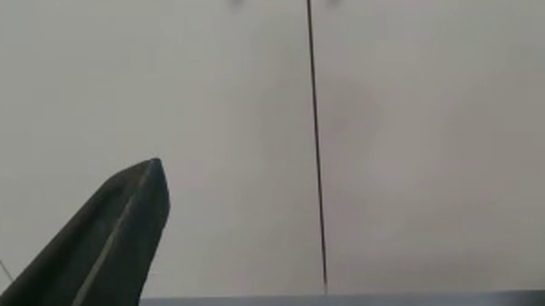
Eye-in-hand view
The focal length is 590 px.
**Need depth of pixel (346,278) from the camera. In millimeters, please. Just the number.**
710

**Please estimate how far pixel (330,146) lies from pixel (290,31). In millimeters, please. Just the number.**
128

**how far apart pixel (36,89) and pixel (358,188)
In millimeters, please. Just the number.**
321

**Checking: how far is pixel (67,193) from my camera right now (millimeters)? Just the number.**
650

**distance camera pixel (464,35)
In millimeters, please. Just the number.**
496

